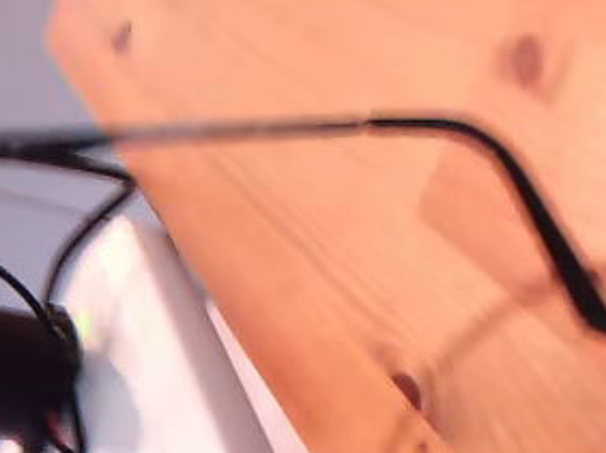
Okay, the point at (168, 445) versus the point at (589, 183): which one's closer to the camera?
The point at (589, 183) is closest.

